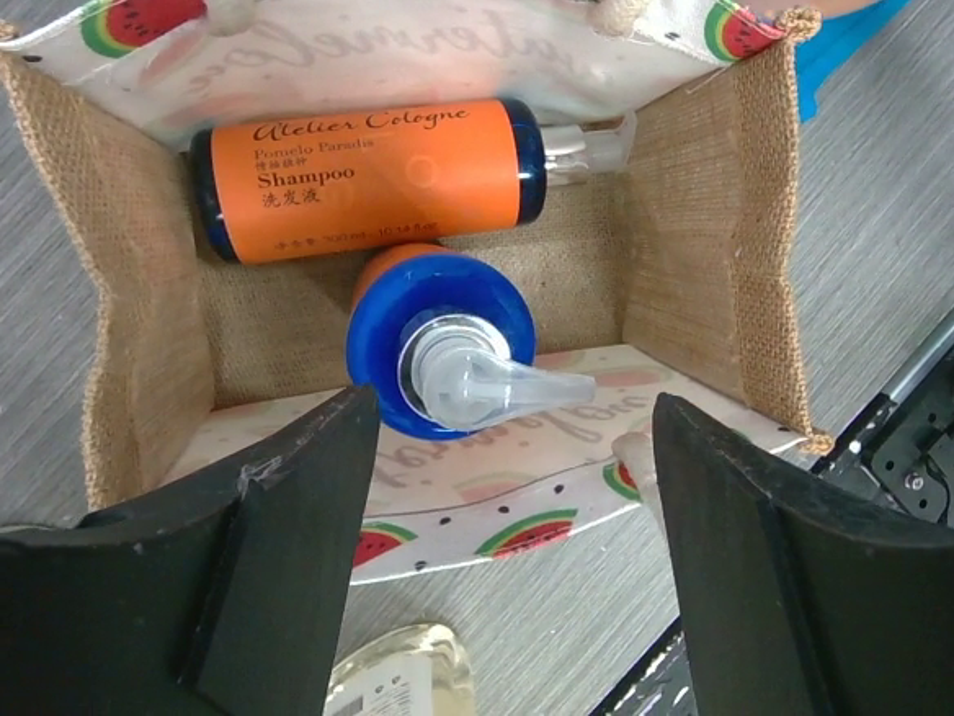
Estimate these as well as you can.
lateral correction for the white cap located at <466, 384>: left
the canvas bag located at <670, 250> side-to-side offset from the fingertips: right by 6.3 cm
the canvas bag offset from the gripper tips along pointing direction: 11.1 cm
